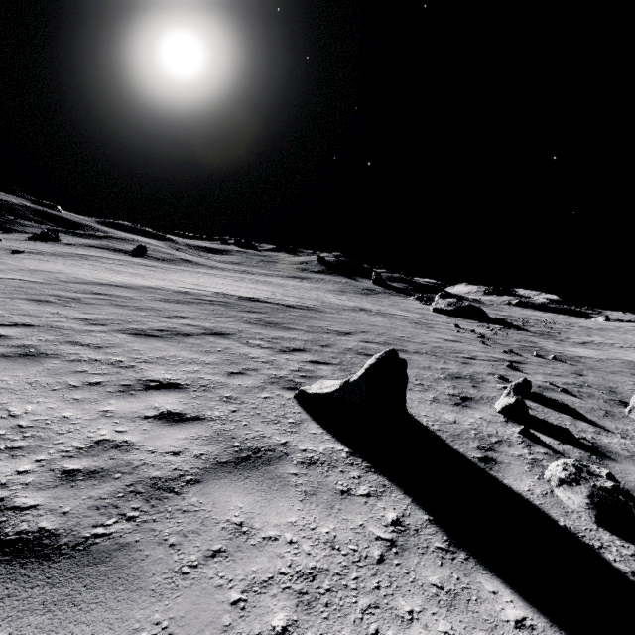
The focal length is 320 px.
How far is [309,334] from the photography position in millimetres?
10781

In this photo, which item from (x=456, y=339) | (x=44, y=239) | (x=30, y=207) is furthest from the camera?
(x=30, y=207)

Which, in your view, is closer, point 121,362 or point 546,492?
point 546,492

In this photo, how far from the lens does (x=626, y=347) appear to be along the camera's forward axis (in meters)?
26.9

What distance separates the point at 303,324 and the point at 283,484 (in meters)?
9.69

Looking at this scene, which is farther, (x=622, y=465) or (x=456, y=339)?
(x=456, y=339)

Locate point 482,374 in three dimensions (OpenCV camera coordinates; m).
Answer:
(4.86, 1.68, 9.34)

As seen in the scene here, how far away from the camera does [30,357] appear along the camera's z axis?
477cm

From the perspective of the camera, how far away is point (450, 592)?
2.12m

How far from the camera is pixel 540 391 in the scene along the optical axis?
28.0ft

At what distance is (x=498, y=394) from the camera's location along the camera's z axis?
7590 millimetres

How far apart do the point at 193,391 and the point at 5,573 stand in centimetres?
291

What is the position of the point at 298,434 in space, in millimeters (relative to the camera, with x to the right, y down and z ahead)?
(-239, 1438, 3916)

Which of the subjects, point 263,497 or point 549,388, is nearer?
point 263,497

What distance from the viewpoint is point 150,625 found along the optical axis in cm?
161

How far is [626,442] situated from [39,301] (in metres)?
14.0

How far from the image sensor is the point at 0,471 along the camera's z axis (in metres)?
2.44

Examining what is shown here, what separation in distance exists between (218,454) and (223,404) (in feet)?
4.08

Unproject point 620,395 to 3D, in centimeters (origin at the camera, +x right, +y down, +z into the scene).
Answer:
(922, 237, 966)

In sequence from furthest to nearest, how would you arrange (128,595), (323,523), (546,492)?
(546,492)
(323,523)
(128,595)

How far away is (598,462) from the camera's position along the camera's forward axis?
15.5ft

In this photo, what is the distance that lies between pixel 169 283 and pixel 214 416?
16719mm

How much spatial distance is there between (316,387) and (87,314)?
22.5ft
